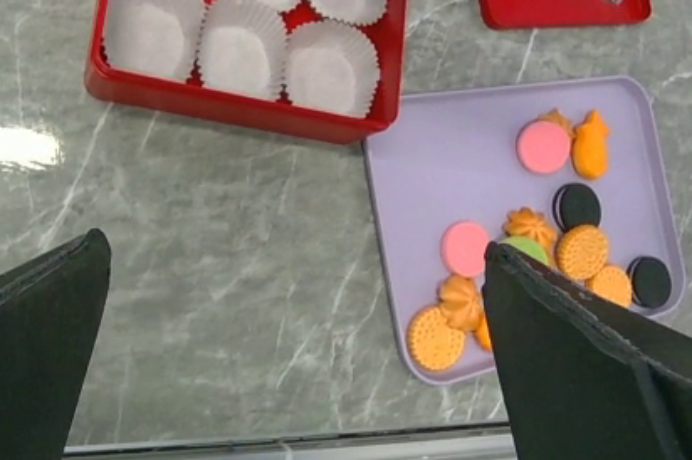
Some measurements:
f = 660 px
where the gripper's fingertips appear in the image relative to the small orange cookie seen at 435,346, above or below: above
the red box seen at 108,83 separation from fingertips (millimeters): 275
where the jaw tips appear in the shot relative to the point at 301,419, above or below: above
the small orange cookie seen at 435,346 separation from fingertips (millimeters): 367
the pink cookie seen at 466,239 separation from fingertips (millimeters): 388
